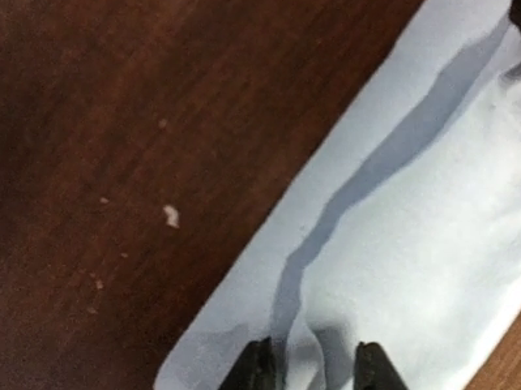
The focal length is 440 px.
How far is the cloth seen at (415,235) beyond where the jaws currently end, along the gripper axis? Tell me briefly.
Close to 0.7 in.
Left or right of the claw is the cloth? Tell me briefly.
From what I can see, right.
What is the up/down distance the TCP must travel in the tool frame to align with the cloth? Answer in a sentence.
Shift 1.0 in up to line up.
